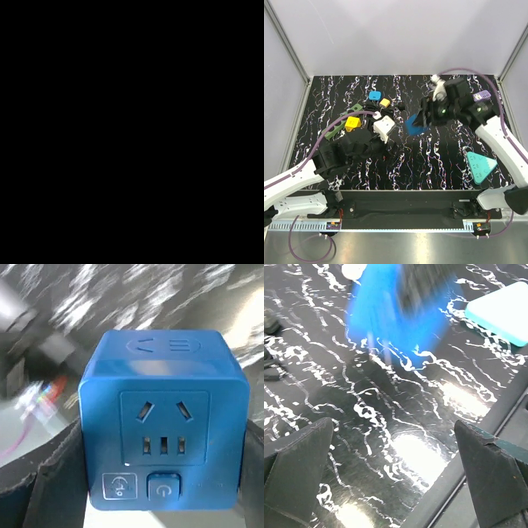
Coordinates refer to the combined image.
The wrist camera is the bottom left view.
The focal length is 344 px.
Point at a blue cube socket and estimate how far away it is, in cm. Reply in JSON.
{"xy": [163, 419], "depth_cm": 11.8}
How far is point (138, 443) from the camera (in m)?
0.121
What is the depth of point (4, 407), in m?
0.677
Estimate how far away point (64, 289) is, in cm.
55.8
